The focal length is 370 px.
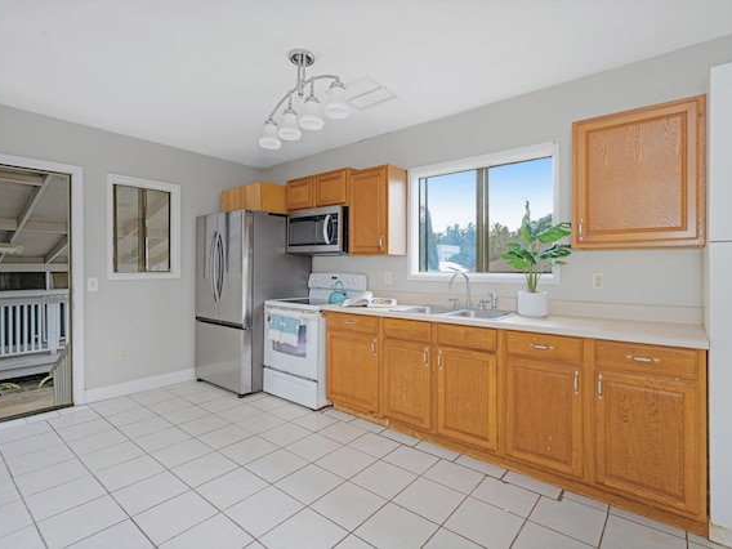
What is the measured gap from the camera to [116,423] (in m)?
3.05

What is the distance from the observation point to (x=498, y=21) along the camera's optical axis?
196 cm

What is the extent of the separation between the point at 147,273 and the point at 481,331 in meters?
3.43

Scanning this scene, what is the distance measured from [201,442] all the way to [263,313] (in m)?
1.36

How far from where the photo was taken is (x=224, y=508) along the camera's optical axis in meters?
1.94

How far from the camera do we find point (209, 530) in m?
1.78

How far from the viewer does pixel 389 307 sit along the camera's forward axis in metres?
3.14

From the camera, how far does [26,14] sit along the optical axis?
1992mm

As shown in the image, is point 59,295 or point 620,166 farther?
point 59,295

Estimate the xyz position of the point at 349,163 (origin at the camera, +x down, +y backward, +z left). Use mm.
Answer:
(-1197, -3958, 165)

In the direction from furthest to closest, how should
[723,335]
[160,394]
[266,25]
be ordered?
[160,394] > [266,25] > [723,335]

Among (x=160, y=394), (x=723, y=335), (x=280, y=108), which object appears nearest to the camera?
(x=723, y=335)

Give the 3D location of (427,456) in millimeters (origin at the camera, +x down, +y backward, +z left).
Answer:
(1230, -2471, -418)

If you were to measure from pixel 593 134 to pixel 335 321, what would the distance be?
7.63ft

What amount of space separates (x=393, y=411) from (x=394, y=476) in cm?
62

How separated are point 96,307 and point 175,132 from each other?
72.4 inches

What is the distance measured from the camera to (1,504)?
6.58 feet

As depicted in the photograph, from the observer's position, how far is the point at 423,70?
96.9 inches

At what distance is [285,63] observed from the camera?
2.41 meters

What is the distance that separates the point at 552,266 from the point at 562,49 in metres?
1.38

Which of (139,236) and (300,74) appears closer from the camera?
(300,74)

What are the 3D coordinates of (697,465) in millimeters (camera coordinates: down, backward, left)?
(889, -1664, -1545)
